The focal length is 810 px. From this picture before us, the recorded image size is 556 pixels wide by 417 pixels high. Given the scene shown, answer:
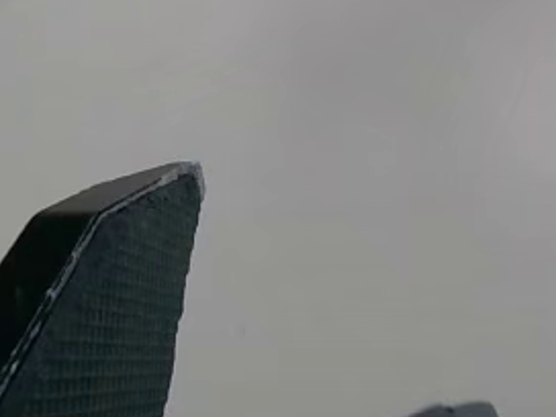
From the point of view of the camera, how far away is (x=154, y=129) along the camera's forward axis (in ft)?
0.729

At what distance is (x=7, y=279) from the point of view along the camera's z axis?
74 mm

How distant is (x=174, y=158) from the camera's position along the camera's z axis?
217 mm

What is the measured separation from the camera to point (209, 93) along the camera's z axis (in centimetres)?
22.7

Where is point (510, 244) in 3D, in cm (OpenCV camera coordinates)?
(5.7, 0.9, 19.4)

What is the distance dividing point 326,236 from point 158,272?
11.2 cm

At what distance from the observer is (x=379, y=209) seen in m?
0.203

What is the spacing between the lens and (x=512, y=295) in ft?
0.616

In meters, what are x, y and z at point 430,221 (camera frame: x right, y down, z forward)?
(0.038, 0.003, 0.200)

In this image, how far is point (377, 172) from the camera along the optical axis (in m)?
0.208

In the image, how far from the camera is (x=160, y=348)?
3.56 inches

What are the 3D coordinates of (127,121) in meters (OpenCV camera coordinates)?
(-0.040, -0.024, 0.225)

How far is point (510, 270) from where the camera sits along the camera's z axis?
0.627ft
